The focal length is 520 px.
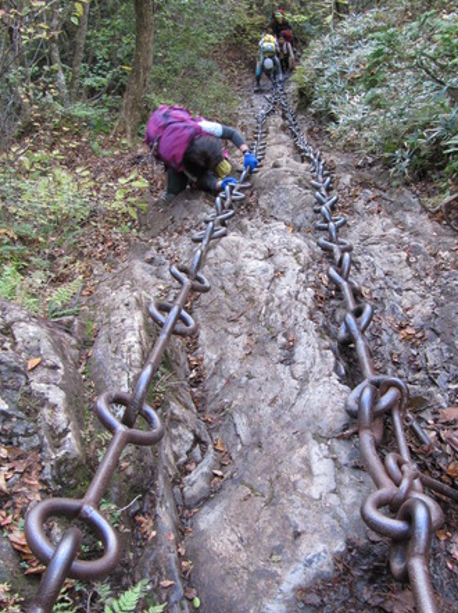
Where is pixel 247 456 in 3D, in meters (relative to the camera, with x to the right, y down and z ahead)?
(0.10, 0.81, 2.75)

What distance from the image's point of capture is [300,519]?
2302mm

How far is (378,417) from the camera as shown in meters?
2.15

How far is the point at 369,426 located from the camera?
204 cm

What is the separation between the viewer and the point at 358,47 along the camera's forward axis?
10.8 m

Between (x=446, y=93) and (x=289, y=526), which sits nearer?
(x=289, y=526)

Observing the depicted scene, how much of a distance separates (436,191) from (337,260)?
2.04 metres

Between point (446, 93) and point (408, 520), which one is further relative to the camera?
point (446, 93)

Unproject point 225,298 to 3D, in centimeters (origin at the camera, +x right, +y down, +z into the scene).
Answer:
(-2, -6, 406)

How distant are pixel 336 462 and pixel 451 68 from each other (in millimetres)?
6116

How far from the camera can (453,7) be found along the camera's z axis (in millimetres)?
9447

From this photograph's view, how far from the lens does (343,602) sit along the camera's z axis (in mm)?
1984

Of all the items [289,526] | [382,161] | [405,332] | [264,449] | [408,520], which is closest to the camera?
[408,520]

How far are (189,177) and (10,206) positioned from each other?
2.02 metres

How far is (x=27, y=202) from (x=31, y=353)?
126 inches

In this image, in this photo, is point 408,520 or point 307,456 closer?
point 408,520

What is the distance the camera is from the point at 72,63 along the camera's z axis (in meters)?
11.0

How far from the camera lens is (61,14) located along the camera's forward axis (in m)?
9.05

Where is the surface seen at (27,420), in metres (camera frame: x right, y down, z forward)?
(-0.99, 0.56, 2.56)

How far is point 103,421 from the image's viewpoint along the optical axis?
6.86ft

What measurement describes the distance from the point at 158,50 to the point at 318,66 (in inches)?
140

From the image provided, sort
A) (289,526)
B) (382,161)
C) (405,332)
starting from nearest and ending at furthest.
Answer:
1. (289,526)
2. (405,332)
3. (382,161)

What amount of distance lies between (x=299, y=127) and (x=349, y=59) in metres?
1.97
